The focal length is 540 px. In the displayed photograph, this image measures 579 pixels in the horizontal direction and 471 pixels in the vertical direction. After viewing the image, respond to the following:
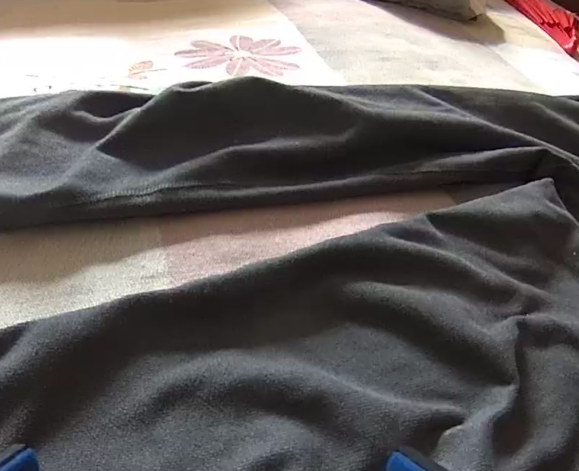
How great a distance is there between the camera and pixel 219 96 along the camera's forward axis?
302mm

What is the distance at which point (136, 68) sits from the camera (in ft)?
1.39

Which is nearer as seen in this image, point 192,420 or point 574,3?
point 192,420

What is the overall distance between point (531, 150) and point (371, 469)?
25.2 cm

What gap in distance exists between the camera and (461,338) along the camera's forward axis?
21.5 cm

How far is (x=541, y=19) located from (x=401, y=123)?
24.78 inches

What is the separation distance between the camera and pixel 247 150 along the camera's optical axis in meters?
0.29

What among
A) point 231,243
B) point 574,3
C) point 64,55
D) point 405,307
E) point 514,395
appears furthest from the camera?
point 574,3

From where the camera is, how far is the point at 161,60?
0.44 metres

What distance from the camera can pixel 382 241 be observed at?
24.7 centimetres

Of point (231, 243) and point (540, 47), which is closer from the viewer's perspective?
point (231, 243)

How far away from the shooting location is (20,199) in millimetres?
235

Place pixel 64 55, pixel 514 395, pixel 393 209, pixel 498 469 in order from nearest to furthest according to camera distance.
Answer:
pixel 498 469 < pixel 514 395 < pixel 393 209 < pixel 64 55

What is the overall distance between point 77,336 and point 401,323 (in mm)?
132

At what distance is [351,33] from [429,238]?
0.34 meters

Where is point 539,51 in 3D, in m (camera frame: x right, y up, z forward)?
(0.339, 0.256, 0.638)

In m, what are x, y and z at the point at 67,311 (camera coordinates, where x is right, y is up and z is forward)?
(-0.088, -0.029, 0.198)

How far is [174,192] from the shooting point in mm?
265

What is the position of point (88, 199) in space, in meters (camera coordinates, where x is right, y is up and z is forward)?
(-0.097, 0.020, 0.247)

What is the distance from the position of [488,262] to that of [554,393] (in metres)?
0.08

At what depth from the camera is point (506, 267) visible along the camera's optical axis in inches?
10.51

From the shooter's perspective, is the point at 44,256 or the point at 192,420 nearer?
the point at 192,420

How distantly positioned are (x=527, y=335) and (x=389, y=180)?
0.385 feet
